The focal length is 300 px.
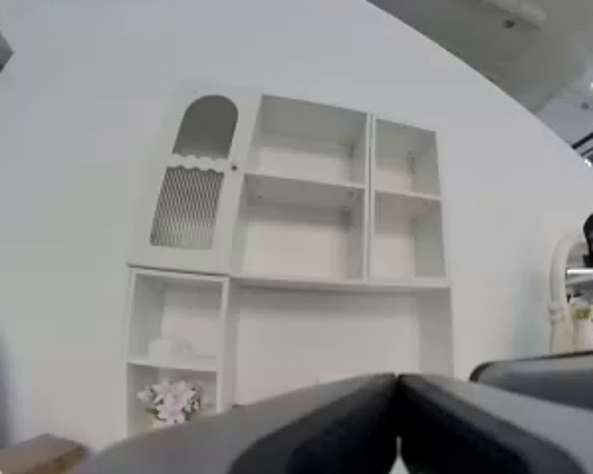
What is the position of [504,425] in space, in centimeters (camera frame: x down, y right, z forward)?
(4.6, 4.6, 5.3)

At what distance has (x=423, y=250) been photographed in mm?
1084

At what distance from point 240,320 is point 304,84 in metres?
1.068

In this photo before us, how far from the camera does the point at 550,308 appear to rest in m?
1.128

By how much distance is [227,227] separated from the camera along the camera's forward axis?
0.899 meters

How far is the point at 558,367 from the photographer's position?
80 millimetres

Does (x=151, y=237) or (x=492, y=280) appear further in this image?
(x=492, y=280)

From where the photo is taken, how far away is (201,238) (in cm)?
89.0

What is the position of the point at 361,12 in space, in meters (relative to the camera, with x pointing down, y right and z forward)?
(-1.389, 0.326, 1.553)

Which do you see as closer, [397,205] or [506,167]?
[397,205]

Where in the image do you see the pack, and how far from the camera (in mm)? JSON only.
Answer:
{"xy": [169, 354], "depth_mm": 830}

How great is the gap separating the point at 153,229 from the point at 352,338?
2.493 ft

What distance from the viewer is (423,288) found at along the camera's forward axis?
3.049ft

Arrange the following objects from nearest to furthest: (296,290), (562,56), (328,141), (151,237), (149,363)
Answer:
(149,363), (151,237), (296,290), (328,141), (562,56)

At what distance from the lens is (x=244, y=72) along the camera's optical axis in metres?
1.337

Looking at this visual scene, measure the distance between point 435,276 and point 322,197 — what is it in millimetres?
498

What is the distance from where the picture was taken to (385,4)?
384.1cm

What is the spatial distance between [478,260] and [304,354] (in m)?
0.856
